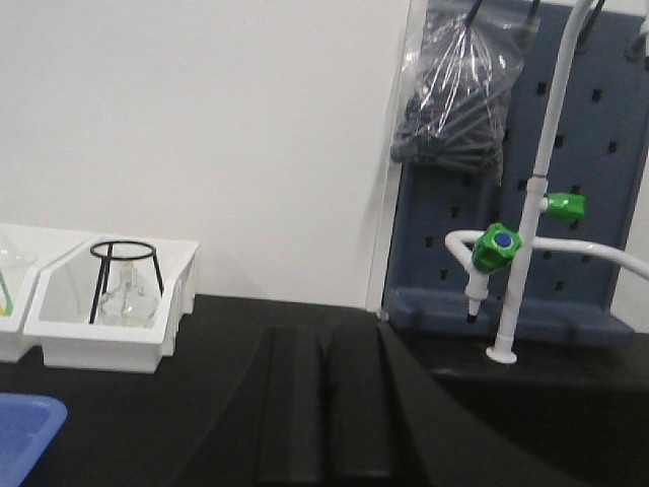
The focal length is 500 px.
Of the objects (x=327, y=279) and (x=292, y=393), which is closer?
(x=292, y=393)

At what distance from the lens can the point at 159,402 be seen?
563mm

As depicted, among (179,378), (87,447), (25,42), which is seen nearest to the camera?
(87,447)

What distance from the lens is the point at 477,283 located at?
564mm

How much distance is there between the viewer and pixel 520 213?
2.748ft

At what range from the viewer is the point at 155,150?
2.669 feet

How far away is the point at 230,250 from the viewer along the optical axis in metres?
0.861

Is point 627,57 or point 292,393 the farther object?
point 627,57

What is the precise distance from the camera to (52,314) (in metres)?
0.610

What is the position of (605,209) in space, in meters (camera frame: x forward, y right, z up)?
(0.843, 0.466, 0.035)

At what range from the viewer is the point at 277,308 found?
849 millimetres

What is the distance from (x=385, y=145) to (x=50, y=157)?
541mm

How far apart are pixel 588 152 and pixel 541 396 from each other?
394 mm

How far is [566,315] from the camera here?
33.13 inches

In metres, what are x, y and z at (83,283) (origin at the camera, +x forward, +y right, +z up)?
(0.701, -0.336, -0.073)

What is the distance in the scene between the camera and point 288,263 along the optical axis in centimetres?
87.1

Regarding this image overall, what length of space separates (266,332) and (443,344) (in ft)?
2.349

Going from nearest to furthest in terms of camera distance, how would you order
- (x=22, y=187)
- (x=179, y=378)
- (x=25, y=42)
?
(x=179, y=378), (x=25, y=42), (x=22, y=187)

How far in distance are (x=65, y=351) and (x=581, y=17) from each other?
74.8cm

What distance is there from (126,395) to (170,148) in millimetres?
402

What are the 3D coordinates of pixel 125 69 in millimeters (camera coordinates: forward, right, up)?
(782, -310, 250)

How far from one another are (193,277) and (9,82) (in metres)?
0.413

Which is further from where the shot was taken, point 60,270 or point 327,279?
point 327,279
